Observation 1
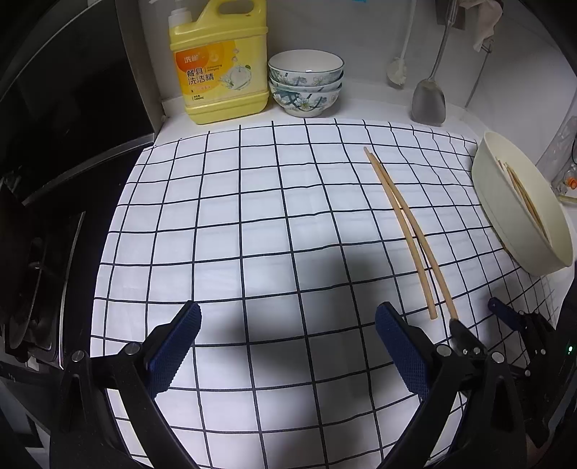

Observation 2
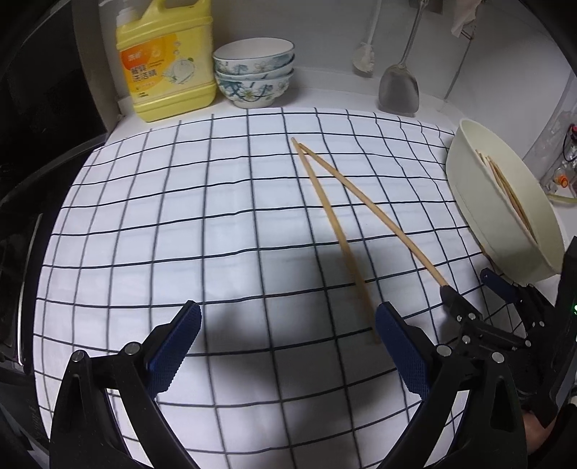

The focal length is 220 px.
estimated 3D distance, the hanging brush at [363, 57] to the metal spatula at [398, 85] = 0.09 m.
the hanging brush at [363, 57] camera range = 0.29 m.
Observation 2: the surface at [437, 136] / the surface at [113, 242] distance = 0.50 m.
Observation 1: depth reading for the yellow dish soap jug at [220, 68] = 0.23 m.
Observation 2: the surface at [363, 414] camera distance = 0.12 m.
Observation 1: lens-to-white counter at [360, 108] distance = 0.36 m.
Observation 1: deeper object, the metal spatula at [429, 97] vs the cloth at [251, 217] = The metal spatula.
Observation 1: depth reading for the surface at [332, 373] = 0.15 m.
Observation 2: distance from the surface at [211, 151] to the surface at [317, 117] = 0.15 m.
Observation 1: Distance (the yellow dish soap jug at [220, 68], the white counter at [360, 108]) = 0.27 m.
